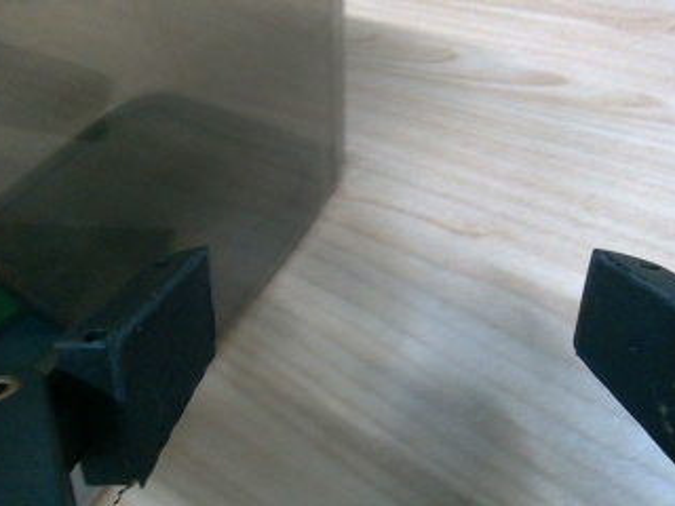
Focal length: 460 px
Query: What's the length of the vector from the spot at (x=515, y=159) to the spot at (x=406, y=41)?
a: 48.0 cm
b: 9.3 cm
c: 27.8 cm
d: 16.1 cm
Result: b: 9.3 cm
Query: how much further is the spot at (x=418, y=91) than the spot at (x=425, y=275) from the cam
a: 2.6 cm
b: 1.3 cm
c: 5.4 cm
Result: c: 5.4 cm
Query: the camera and the spot at (x=249, y=460) less than 30 cm apart?
a: No
b: Yes
Result: b: Yes
Query: What's the z-distance of the spot at (x=406, y=41) from the camera?
a: 9.5 cm
b: 14.6 cm
c: 22.4 cm
d: 6.2 cm
Result: c: 22.4 cm
Query: Depth to the spot at (x=536, y=110), please.
a: 18.4 cm
b: 2.0 cm
c: 8.8 cm
d: 4.2 cm
Result: a: 18.4 cm
